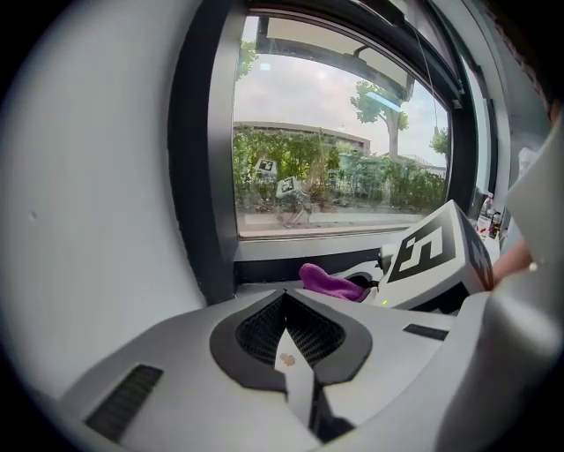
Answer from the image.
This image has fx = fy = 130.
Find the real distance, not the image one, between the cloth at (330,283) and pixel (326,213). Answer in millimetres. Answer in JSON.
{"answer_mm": 192}
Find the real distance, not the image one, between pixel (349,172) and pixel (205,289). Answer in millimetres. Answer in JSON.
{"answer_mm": 367}
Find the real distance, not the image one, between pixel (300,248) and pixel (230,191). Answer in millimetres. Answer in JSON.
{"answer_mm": 162}
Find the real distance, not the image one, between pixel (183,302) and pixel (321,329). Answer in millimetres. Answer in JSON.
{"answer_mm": 145}
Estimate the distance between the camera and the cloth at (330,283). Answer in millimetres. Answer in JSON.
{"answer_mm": 160}
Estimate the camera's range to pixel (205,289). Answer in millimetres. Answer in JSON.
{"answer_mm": 159}
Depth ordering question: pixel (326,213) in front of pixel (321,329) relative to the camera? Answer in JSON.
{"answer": false}
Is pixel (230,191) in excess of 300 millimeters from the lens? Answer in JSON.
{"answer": false}
